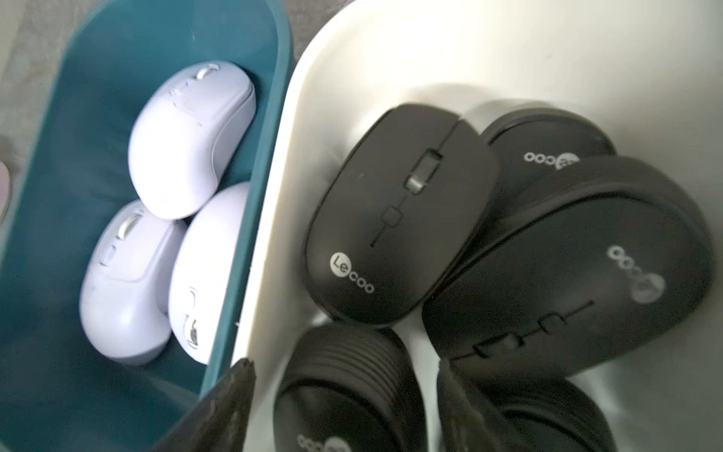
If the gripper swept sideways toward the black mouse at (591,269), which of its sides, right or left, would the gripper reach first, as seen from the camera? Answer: left
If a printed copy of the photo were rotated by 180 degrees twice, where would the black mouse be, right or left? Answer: right
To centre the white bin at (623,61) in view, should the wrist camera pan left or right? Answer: right
